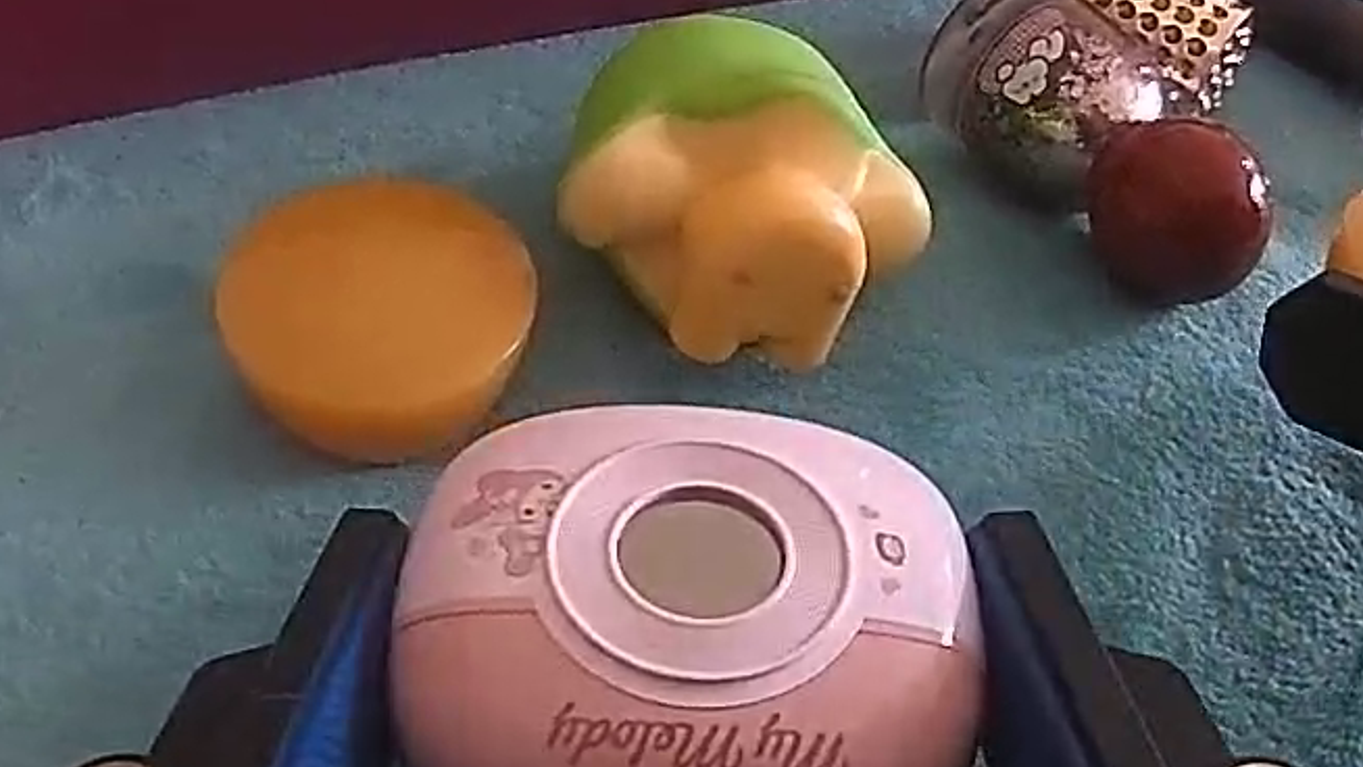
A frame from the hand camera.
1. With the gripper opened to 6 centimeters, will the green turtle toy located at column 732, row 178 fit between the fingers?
Yes
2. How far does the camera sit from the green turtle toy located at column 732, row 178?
Around 15 centimeters
